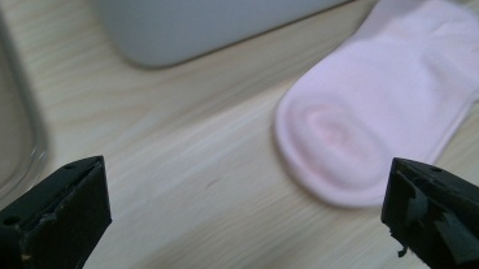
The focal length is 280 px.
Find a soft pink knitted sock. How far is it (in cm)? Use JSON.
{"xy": [374, 108], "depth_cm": 16.9}
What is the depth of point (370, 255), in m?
0.128
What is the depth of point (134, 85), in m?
0.169
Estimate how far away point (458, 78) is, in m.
0.186
